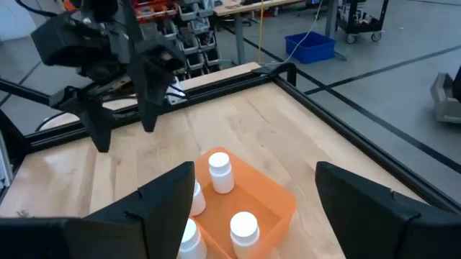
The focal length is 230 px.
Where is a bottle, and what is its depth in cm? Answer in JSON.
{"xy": [223, 183], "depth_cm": 41.4}
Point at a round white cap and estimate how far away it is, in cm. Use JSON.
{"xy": [218, 161], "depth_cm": 39.9}
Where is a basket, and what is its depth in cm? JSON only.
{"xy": [314, 50], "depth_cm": 275.9}
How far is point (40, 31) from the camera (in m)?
0.231
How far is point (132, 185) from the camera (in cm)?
47.5
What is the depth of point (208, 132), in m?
0.587
